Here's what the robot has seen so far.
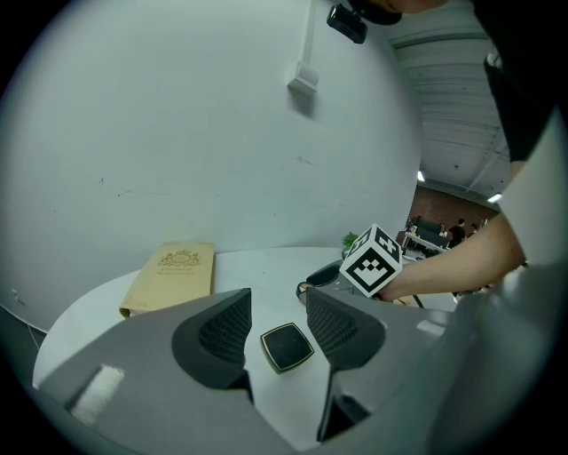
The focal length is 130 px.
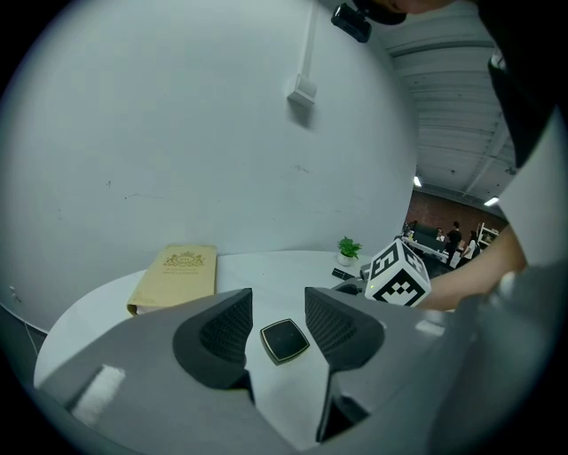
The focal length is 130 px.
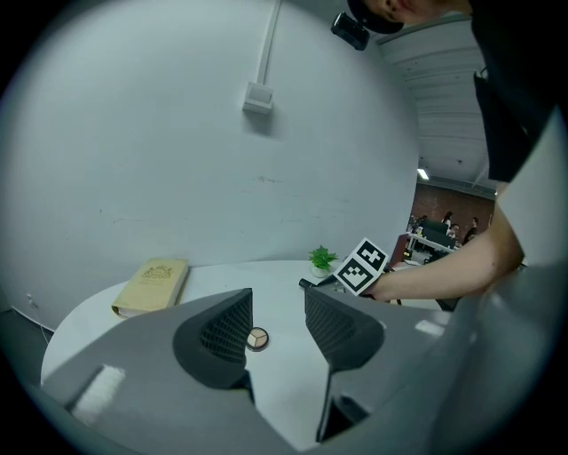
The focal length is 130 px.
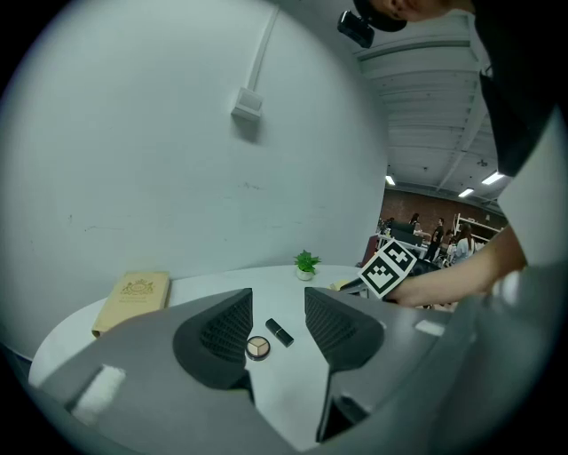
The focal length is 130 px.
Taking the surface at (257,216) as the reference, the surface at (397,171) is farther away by 3175 millimetres.
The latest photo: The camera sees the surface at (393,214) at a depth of 4665 millimetres.
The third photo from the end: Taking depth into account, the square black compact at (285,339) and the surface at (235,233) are 328 millimetres apart.
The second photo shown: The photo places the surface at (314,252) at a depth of 554 millimetres.
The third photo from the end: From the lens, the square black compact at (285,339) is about 180 millimetres away.
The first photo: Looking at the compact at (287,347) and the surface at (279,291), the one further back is the surface at (279,291).
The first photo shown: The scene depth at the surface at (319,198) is 509 millimetres.
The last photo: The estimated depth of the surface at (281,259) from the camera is 632 millimetres.
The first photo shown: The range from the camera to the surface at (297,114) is 349 millimetres.
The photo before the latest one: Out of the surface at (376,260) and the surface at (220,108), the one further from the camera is the surface at (220,108).
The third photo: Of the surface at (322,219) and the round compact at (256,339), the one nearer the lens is the round compact at (256,339).
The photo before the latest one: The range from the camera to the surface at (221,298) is 78 millimetres.
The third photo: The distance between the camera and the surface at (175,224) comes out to 368 millimetres.
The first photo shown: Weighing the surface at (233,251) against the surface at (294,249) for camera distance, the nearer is the surface at (233,251).
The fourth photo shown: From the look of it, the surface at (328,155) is 658 millimetres from the camera.
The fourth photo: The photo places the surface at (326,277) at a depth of 517 millimetres.
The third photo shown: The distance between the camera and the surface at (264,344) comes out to 210 millimetres.
